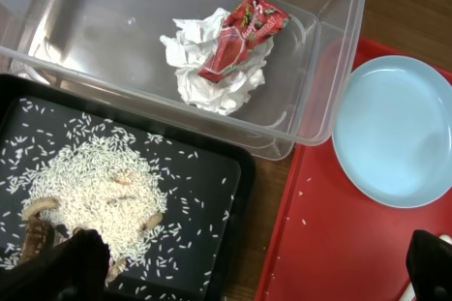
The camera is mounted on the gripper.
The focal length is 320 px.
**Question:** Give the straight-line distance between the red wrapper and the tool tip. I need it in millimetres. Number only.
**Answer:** 307

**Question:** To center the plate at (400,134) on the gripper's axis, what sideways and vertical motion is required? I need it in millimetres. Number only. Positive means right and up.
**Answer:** 180, -100

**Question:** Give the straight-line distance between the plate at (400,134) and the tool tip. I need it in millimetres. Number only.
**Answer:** 351

